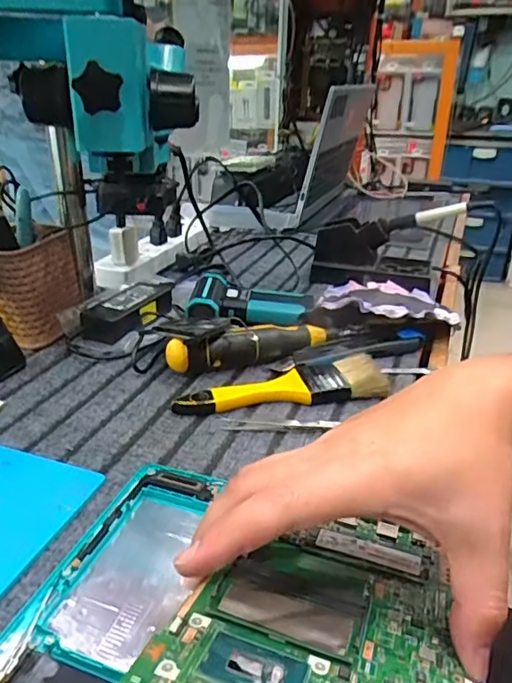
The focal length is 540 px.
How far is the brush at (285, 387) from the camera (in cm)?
48.6
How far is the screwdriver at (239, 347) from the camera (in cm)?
52.8
